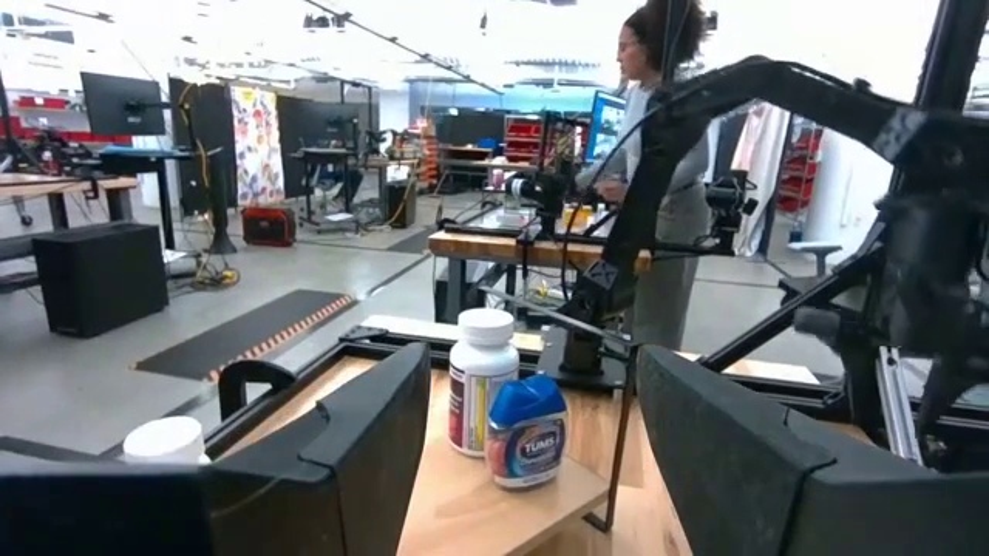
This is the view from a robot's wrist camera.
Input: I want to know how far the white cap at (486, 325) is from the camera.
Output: 0.44m.
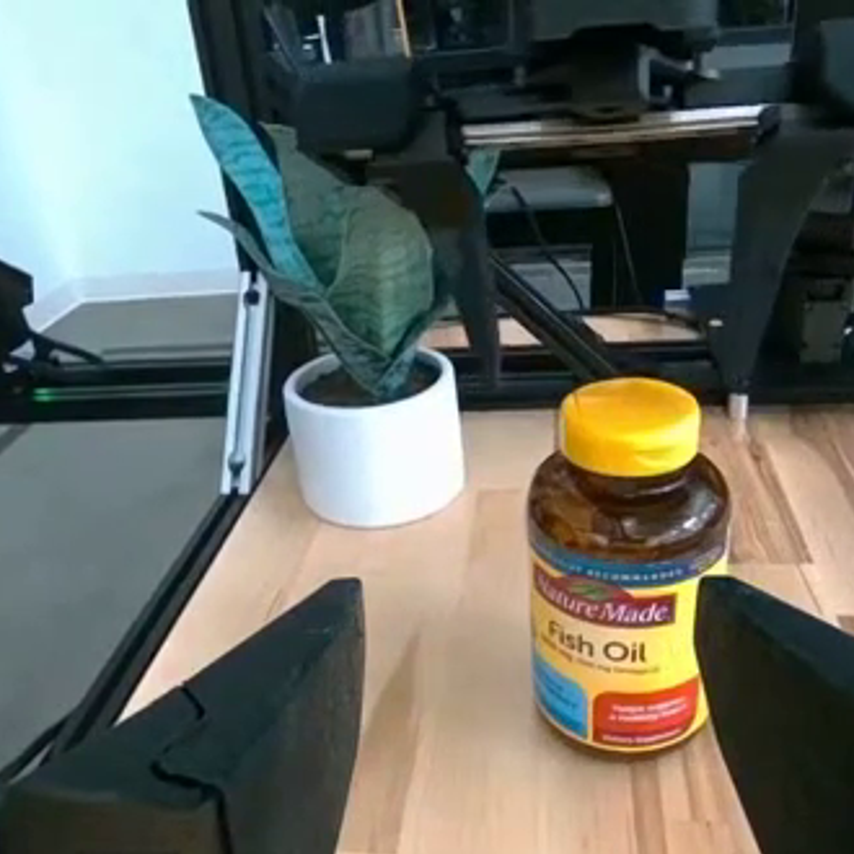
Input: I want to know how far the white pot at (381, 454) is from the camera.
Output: 0.45m.
